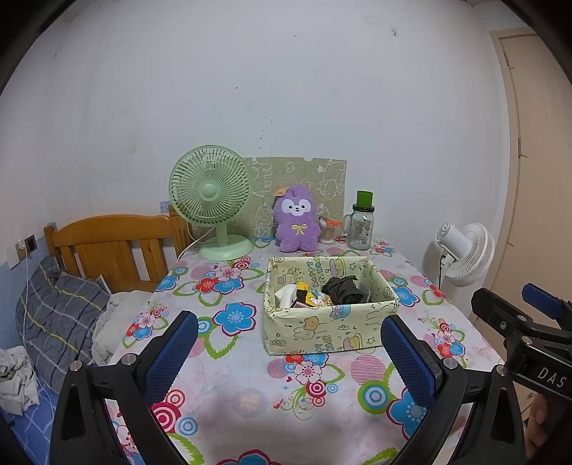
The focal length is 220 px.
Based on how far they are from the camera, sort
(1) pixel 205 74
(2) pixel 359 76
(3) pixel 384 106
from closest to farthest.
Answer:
(1) pixel 205 74
(2) pixel 359 76
(3) pixel 384 106

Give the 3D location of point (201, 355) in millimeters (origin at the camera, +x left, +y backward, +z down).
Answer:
(139, -302, 167)

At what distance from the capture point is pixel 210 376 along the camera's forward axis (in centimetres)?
26.8

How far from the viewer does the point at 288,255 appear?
65.2cm

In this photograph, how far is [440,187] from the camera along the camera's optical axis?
764mm

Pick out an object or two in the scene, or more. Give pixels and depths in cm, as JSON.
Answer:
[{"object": "wooden bed headboard", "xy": [107, 243], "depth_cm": 69.6}, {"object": "pale yellow fabric box", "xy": [321, 331], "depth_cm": 28.3}, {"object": "purple plush toy", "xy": [295, 224], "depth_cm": 65.4}, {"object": "green lid", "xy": [364, 199], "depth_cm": 63.3}, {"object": "white floor fan", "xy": [464, 250], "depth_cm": 67.0}, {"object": "green desk fan", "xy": [211, 207], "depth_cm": 51.4}]

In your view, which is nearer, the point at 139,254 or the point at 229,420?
the point at 229,420

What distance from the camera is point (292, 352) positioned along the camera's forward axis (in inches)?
12.00

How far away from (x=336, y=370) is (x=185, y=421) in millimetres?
224

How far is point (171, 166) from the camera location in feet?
2.143

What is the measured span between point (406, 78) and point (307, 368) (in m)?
0.996

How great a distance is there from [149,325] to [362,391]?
1.273ft

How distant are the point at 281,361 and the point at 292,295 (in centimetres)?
11.0

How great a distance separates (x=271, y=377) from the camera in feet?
0.901

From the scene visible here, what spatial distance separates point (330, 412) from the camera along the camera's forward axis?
219 mm

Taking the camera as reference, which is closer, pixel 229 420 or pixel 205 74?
pixel 229 420

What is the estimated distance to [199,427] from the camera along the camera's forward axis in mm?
189

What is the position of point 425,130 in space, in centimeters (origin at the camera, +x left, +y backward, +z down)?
(-55.6, -66.6, -48.3)
